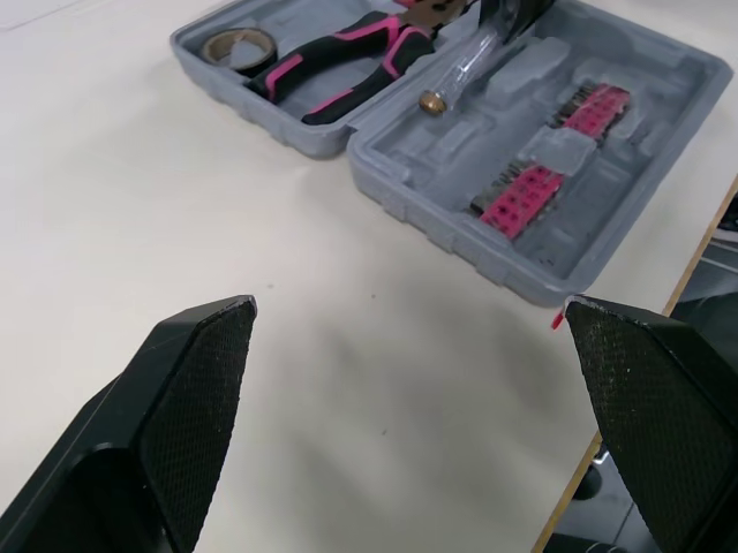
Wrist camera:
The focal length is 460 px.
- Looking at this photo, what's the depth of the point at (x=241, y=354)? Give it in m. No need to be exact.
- 0.09 meters
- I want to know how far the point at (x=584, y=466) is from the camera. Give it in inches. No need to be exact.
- 6 inches
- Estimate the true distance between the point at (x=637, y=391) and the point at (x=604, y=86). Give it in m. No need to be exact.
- 0.22 meters
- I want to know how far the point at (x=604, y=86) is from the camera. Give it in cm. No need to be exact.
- 24 centimeters
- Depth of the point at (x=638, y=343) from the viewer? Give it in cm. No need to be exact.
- 8 centimeters
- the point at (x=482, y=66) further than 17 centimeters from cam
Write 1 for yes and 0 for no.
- 1
